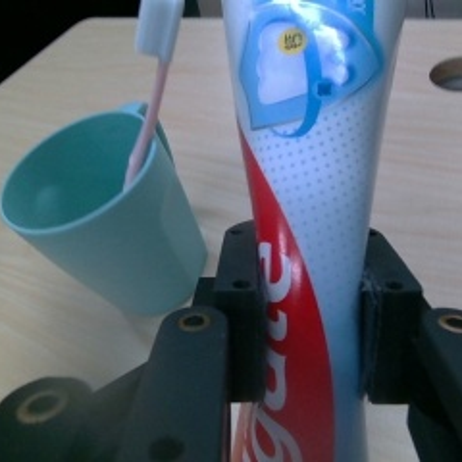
Does the width of the cup fall short of 18 cm? True or false? true
quick one: in the image, would the toothpaste tube go down or up to get to the cup? down
In the frame, is the cup to the right or to the left of the toothpaste tube? left
